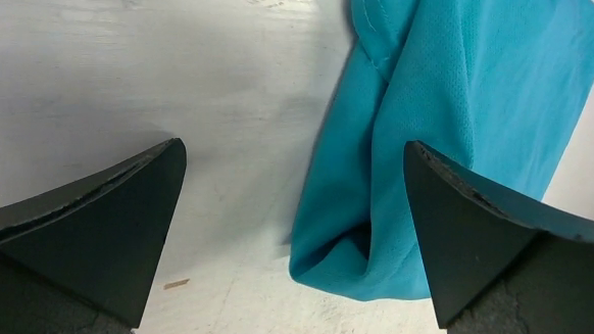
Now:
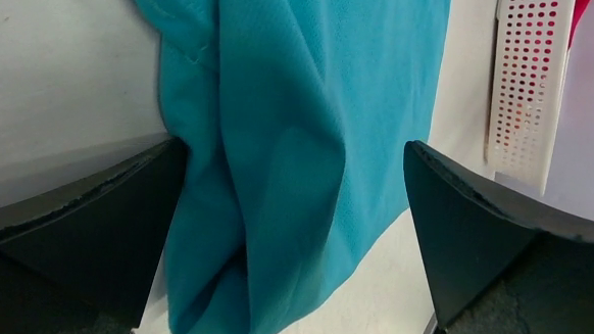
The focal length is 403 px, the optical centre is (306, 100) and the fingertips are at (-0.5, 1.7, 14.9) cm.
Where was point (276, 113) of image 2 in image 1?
[425, 120]
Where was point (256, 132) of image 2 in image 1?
[404, 131]
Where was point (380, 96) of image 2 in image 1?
[501, 150]
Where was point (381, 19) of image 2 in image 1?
[520, 85]
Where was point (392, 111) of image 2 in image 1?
[508, 169]
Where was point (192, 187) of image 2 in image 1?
[332, 167]
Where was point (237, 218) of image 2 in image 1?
[365, 199]
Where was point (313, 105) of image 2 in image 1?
[458, 122]
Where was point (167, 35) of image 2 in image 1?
[364, 43]
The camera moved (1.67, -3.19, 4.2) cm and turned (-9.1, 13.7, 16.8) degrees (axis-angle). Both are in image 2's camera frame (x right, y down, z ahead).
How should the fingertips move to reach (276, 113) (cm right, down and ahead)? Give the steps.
Same point in image 1: (425, 120)
Lens distortion: small
With the camera's turn undone = (425, 120) rotated by (9.1, -13.7, -16.8) degrees = (319, 36)
Shift in y = 36 - 113 = -77 px
Pixels from centre = 36 - 100 = -64 px
Depth = (focal length × move down - pixels from centre × move ahead) / shift = (403 × (-3.19) - (-64) × 4.2) / (-77) = (-1285.57 - (-268.8)) / (-77) = -1016.77 / (-77) = 13.2 cm
Right of the camera = (x - centre x) × depth / focal length = (276 - 306) × 13.2 / 403 = -1.0 cm
Down from the camera = (y - centre y) × depth / focal length = (113 - 100) × 13.2 / 403 = 0.4 cm
From the fingertips = (right, down, depth) - fingertips = (-1.0, 0.4, 13.2) - (-0.5, 1.7, 14.9) = (-0.5, -1.3, -1.7) cm
If I closed now, would that point be between the fingertips? no
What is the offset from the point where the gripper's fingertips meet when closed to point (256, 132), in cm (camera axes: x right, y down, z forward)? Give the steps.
Same point in image 1: (404, 131)
Lens distortion: small
With the camera's turn undone = (404, 131) rotated by (9.1, -13.7, -16.8) degrees = (302, 52)
Shift in y = 52 - 132 = -80 px
Pixels from centre = 52 - 100 = -48 px
Depth = (focal length × move down - pixels from centre × move ahead) / shift = (403 × (-3.19) - (-48) × 4.2) / (-80) = (-1285.57 - (-201.6)) / (-80) = -1083.97 / (-80) = 13.5 cm
Right of the camera = (x - centre x) × depth / focal length = (256 - 306) × 13.5 / 403 = -1.7 cm
Down from the camera = (y - centre y) × depth / focal length = (132 - 100) × 13.5 / 403 = 1.1 cm
From the fingertips = (right, down, depth) - fingertips = (-1.7, 1.1, 13.5) - (-0.5, 1.7, 14.9) = (-1.2, -0.6, -1.4) cm
If I closed now, would that point be between the fingertips? maybe
